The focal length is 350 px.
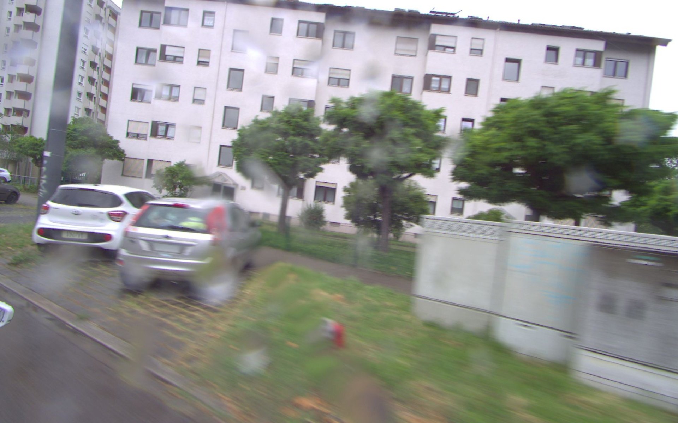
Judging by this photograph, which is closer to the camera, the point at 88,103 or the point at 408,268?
the point at 408,268

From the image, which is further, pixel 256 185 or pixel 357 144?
pixel 256 185

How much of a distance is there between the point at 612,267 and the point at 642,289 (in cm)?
32

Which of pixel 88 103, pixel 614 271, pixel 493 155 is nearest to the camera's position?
pixel 614 271

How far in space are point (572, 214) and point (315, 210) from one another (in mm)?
16714

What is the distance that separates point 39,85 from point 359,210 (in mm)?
68616

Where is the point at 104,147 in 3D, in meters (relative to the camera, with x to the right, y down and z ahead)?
(-16.42, -4.93, 24.22)

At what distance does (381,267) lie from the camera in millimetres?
9651

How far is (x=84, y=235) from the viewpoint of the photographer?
6.82 metres

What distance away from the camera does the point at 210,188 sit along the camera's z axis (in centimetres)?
2559

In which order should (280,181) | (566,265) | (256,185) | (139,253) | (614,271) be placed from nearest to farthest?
(614,271) < (566,265) < (139,253) < (280,181) < (256,185)

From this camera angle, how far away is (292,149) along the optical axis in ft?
41.4

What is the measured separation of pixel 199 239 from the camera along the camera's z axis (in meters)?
5.15

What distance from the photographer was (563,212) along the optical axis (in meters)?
8.59

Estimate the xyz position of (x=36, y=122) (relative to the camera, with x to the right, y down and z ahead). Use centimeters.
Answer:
(-4942, -1550, 5659)

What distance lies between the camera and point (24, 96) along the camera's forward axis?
56.7 m

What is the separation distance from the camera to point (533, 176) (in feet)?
29.2

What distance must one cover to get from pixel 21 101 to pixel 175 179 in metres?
53.6

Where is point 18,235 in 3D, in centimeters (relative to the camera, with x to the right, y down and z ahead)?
(-765, 33, 827)

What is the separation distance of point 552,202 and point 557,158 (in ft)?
5.54

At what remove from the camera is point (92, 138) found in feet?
78.6

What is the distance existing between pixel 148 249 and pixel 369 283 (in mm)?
4285

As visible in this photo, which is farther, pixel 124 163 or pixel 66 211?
pixel 124 163
